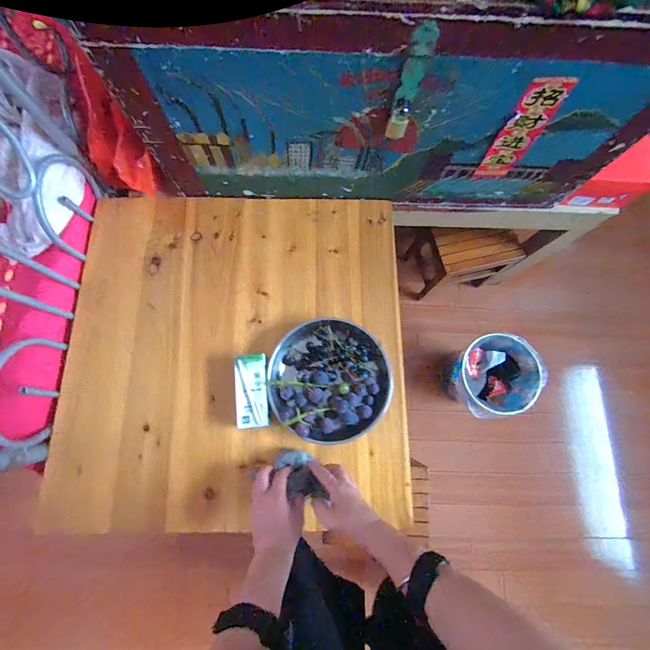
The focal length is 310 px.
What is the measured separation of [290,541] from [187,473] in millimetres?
228

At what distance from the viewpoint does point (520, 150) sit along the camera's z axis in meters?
0.578

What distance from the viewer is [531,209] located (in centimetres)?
76.3

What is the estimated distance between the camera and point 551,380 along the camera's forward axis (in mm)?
1216

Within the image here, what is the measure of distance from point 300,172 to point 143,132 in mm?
280

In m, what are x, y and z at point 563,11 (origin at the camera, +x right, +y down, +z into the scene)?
(0.283, -0.373, 0.372)

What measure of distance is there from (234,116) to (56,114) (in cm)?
44.9

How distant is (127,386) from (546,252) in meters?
1.156

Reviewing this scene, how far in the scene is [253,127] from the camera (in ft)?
1.725

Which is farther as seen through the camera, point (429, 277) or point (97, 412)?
point (429, 277)

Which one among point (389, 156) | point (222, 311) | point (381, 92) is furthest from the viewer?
point (222, 311)

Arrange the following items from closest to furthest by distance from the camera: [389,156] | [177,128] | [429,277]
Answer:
[177,128], [389,156], [429,277]

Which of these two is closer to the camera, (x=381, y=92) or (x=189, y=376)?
(x=381, y=92)

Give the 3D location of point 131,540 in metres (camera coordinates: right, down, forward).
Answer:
(-0.329, 0.367, 0.533)

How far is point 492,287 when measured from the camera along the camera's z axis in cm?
115.3

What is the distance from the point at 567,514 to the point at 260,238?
4.864 ft

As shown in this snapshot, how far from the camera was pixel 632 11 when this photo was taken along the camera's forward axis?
0.366 metres

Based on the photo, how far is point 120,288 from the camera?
65.1 cm

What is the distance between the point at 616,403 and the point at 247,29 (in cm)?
137.1

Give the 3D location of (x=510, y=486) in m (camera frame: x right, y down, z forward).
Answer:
(0.747, 0.652, 1.261)

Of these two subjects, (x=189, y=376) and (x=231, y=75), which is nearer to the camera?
(x=231, y=75)

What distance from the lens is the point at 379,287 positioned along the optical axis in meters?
0.657

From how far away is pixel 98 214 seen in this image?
686 millimetres
